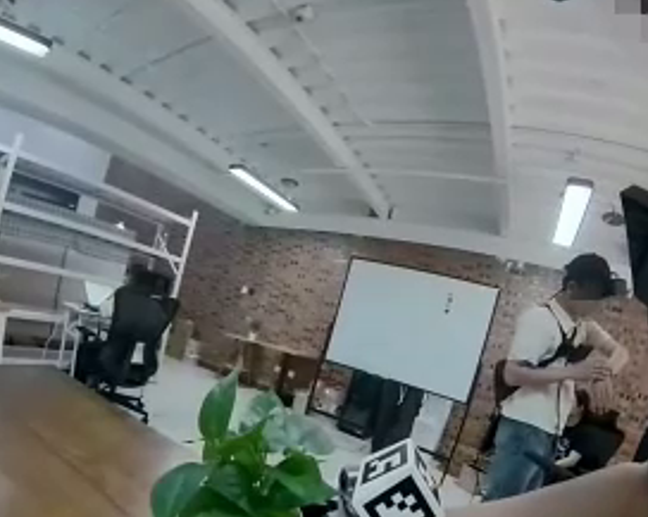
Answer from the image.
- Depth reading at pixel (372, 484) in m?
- 0.3 m.
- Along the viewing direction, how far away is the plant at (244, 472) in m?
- 0.3 m.
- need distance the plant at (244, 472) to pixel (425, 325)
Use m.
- 2.6 m.
